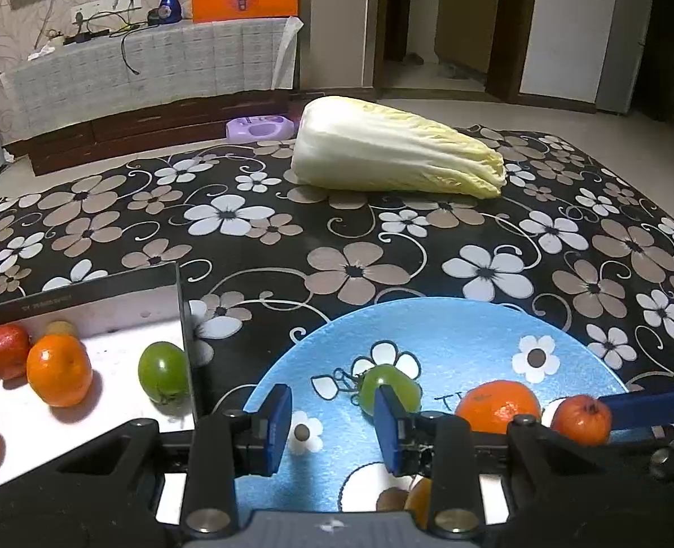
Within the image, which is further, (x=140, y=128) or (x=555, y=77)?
(x=555, y=77)

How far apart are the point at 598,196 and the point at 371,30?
6.030 feet

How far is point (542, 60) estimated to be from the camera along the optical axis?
222.8 cm

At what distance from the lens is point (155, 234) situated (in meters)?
0.330

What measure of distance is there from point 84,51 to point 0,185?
742 mm

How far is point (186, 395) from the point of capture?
20.6cm

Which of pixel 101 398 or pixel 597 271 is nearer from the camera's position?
pixel 101 398

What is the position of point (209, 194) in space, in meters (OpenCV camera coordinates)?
(-0.119, -0.076, 0.379)

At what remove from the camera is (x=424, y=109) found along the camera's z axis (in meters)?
2.118

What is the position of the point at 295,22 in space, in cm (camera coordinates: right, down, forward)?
(-15.5, -95.5, 138.7)

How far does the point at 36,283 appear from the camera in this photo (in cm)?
27.8

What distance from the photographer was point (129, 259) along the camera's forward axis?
0.303 m

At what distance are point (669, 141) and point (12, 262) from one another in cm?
379.1

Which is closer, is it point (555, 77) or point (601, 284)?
point (601, 284)

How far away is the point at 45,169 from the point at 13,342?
1716mm

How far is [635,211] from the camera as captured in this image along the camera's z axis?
16.05 inches

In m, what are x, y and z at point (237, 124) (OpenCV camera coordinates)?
(-0.382, -0.584, 1.536)

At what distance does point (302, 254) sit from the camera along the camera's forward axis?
1.028 feet

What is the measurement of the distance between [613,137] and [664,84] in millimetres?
1533

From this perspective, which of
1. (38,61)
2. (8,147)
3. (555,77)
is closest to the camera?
(38,61)

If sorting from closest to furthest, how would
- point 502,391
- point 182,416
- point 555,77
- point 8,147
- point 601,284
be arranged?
point 502,391 → point 182,416 → point 601,284 → point 8,147 → point 555,77

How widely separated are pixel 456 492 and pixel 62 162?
189.9cm

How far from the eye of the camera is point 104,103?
1370 mm
